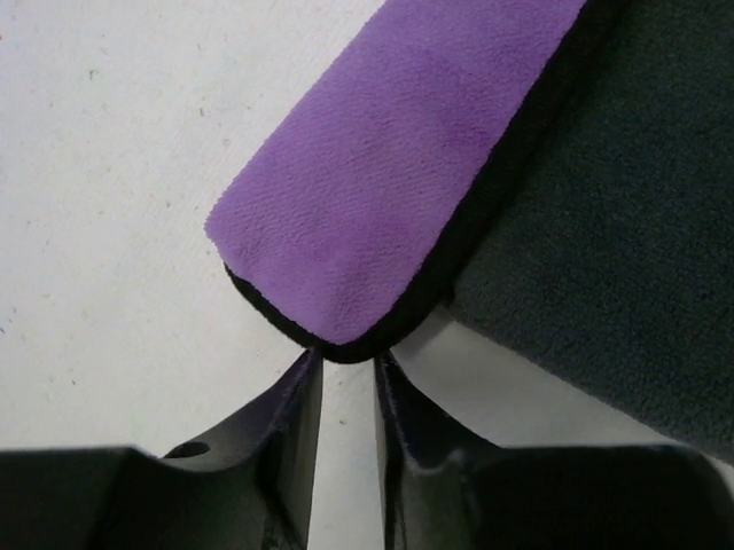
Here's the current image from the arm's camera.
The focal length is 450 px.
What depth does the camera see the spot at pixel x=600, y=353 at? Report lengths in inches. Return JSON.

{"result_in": 4.9}

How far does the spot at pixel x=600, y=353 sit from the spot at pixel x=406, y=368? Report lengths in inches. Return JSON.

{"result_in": 2.7}

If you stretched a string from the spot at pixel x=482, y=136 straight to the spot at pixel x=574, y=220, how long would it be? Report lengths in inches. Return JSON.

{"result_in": 1.4}

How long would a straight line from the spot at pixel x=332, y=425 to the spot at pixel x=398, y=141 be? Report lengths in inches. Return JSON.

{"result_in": 4.6}

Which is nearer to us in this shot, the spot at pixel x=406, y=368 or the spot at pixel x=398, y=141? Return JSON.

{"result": "spot at pixel x=398, y=141"}

